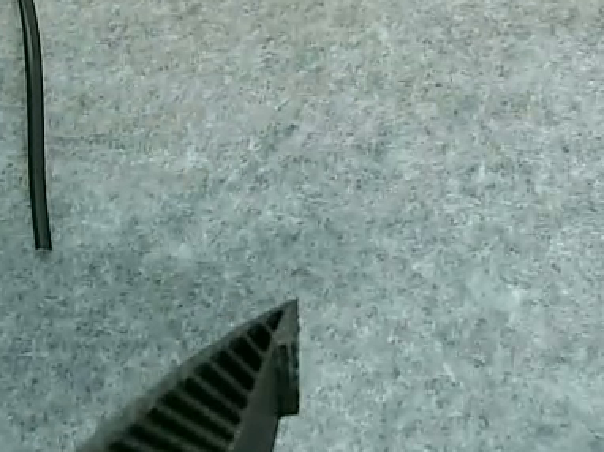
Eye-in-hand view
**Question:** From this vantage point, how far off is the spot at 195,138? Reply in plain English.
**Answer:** Relative to the camera, the spot at 195,138 sits at a depth of 0.241m.

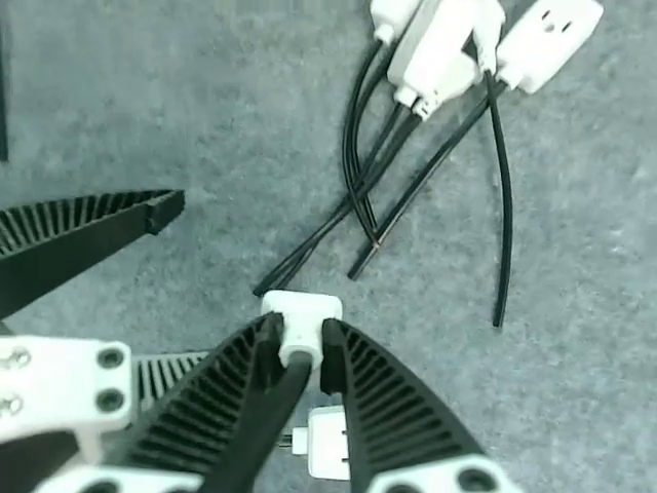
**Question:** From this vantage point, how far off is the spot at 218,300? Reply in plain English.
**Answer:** Relative to the camera, the spot at 218,300 sits at a depth of 0.254m.

